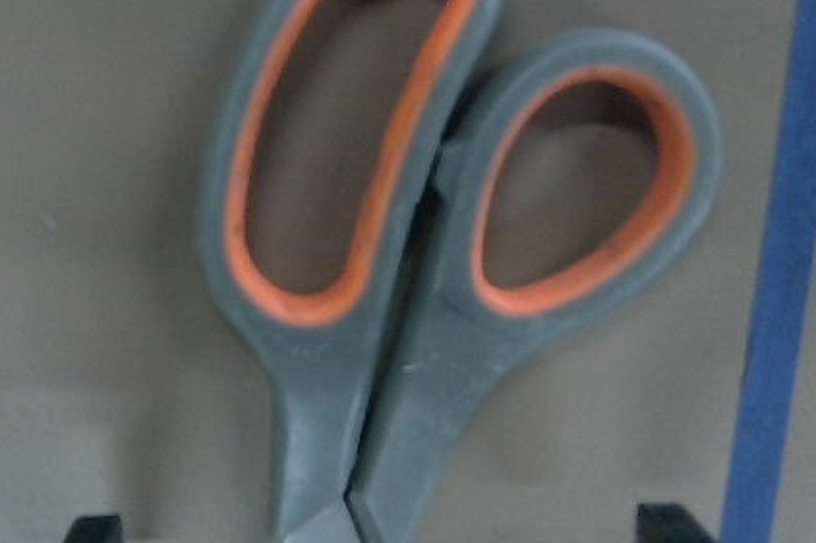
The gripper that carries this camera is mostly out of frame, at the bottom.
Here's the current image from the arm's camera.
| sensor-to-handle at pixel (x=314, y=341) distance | 14.0cm |
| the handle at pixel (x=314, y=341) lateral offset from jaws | 1.1cm left |
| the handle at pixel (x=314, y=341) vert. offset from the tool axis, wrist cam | 3.9cm up |
